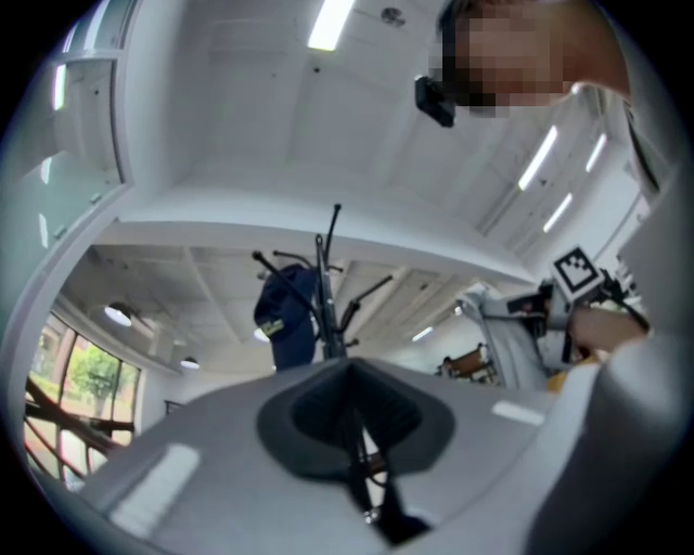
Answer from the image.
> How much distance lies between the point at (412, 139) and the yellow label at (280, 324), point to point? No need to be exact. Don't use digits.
Two hundred eighty-three centimetres
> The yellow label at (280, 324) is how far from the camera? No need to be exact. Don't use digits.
Thirty-two centimetres
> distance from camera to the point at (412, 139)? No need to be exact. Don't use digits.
One hundred eighty-six centimetres
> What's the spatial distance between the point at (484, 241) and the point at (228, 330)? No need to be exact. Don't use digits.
Six hundred seventy-seven centimetres
